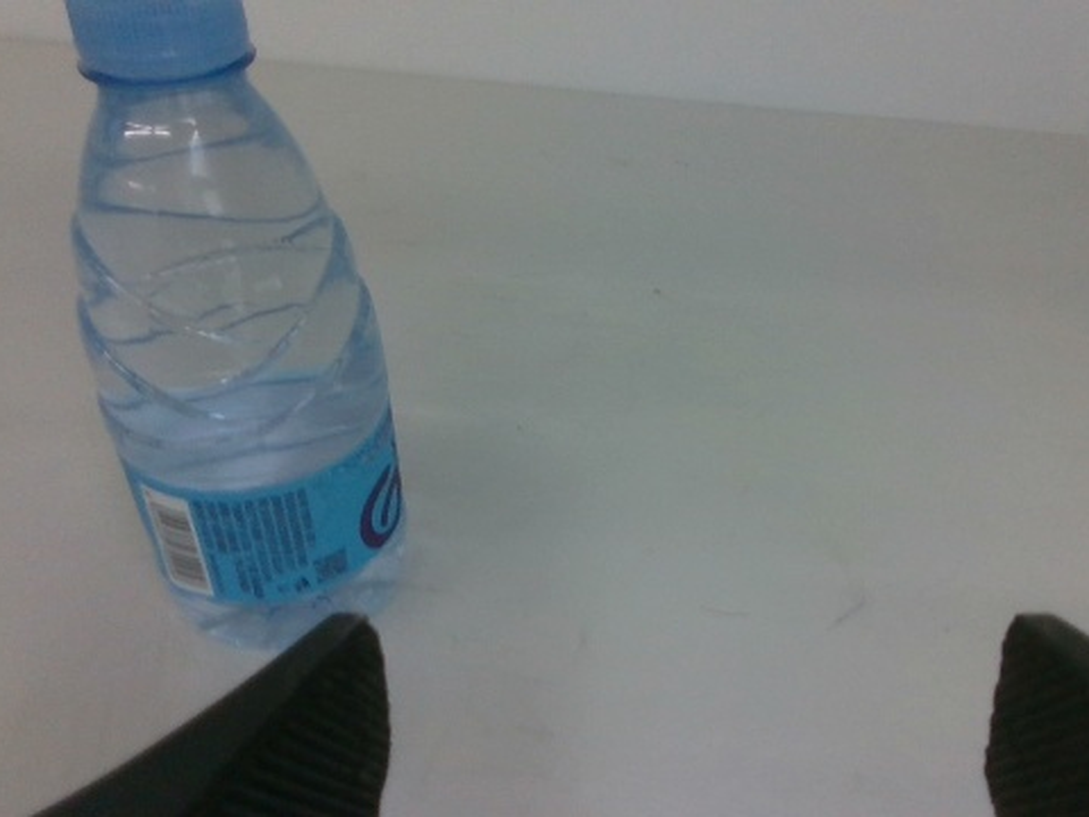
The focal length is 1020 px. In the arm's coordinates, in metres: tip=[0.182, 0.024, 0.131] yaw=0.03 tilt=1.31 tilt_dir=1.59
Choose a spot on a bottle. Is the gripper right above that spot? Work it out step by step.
Bottle: at (234, 341)
Going straight down, the gripper lands: below the image
Gap right in the image ≈ -0.093 m
Gap up in the image ≈ 0.109 m
Image right, in the arm's axes = (cos(yaw), sin(yaw)) = (cos(0.03), sin(0.03)) = (1.000, 0.030)
Image up, in the arm's axes = (-sin(yaw), cos(yaw)) = (-0.030, 1.000)
Move = gap right · image right + gap up · image up = -0.093 · (1.000, 0.030) + 0.109 · (-0.030, 1.000) = (-0.096, 0.106) m
Goal = tip + move = (0.182, 0.024) + (-0.096, 0.106) = (0.086, 0.130) m
Length of the move = √((-0.096)² + 0.106²) = 0.143 m
Lined up (within 0.02 m)? 0.143 ≥ 0.02, so no
